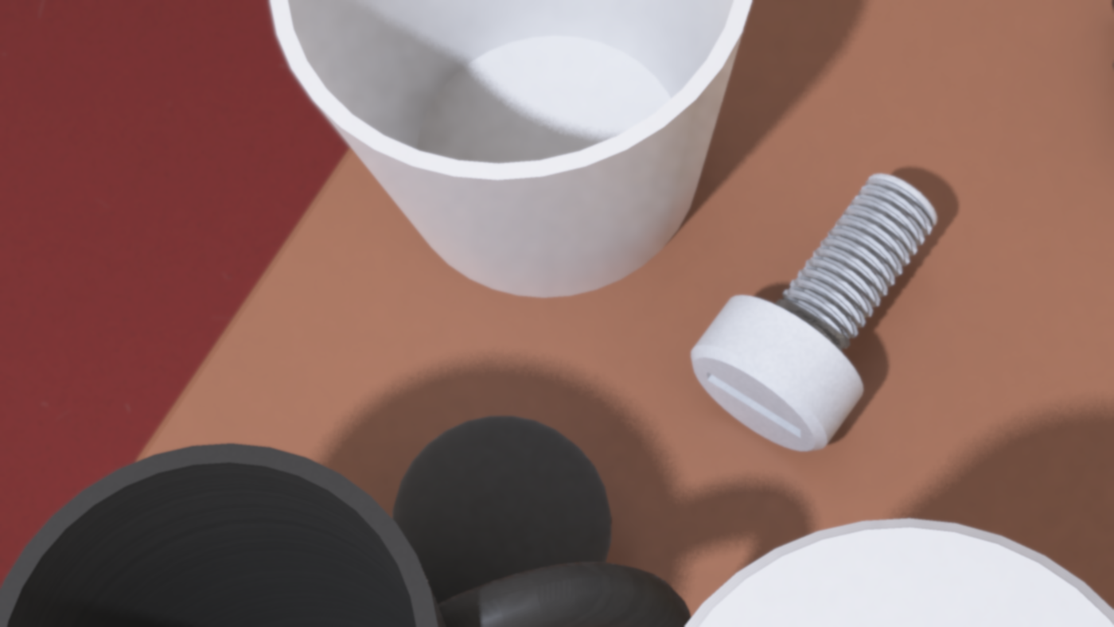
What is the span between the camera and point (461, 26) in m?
0.51

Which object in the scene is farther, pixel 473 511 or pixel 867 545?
pixel 473 511

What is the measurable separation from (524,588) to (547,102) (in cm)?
16.3

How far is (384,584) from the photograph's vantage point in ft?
1.32

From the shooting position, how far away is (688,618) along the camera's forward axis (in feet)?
1.32

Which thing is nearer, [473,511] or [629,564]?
[473,511]

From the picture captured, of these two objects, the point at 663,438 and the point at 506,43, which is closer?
the point at 663,438

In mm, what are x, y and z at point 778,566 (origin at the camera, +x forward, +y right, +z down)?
(342, 29, 34)

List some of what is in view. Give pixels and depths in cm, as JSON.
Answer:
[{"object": "bolt", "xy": [812, 323], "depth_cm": 47.3}]

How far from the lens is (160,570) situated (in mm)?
404

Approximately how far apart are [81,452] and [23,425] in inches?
1.51

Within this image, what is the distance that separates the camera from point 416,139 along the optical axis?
51.6 cm

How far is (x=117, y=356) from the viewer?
1442 millimetres

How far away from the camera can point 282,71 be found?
4.947ft

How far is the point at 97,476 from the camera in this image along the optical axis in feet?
4.63

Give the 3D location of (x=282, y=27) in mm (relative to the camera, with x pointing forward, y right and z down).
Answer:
(446, -48, -50)

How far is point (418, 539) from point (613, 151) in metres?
0.08
